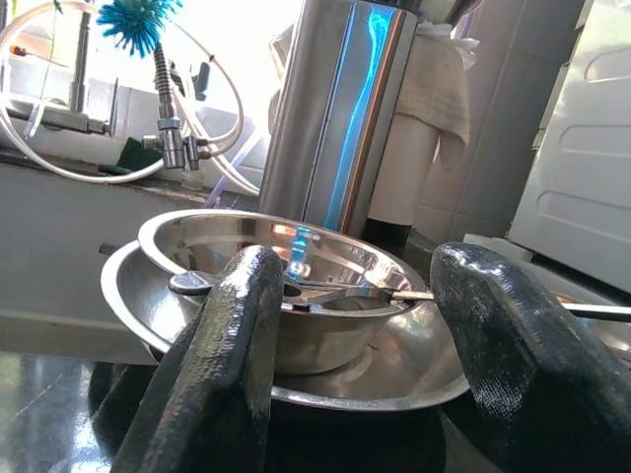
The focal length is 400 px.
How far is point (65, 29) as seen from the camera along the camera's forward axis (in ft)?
1.754

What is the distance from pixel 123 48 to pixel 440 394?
438 mm

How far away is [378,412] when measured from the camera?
139 mm

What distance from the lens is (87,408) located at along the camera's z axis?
0.146 metres

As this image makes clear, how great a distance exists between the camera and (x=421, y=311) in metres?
0.232

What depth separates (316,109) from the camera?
36.7 cm

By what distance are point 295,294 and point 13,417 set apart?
12.5cm

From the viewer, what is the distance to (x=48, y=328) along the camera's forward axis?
571mm

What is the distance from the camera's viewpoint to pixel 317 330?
0.546ft

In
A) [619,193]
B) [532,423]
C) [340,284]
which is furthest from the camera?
[619,193]

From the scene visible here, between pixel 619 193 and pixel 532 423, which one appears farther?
pixel 619 193

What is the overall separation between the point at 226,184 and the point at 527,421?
0.549 metres

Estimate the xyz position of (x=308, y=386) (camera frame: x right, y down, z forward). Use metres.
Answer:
(-0.003, 0.072, 0.176)

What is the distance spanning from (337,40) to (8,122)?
1.488ft

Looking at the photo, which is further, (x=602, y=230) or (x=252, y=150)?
(x=252, y=150)

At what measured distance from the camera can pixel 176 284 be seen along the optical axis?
0.135m

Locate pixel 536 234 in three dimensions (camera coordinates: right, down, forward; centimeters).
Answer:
(30.4, 0.8, 53.2)

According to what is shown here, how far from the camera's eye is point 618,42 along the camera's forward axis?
1.549 feet

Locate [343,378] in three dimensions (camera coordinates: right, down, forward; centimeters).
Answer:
(1.3, 7.0, 18.2)

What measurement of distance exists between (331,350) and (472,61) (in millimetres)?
521

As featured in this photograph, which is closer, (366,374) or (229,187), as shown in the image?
(366,374)

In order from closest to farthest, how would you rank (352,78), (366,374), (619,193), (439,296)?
1. (439,296)
2. (366,374)
3. (352,78)
4. (619,193)

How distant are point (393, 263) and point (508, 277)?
0.173m
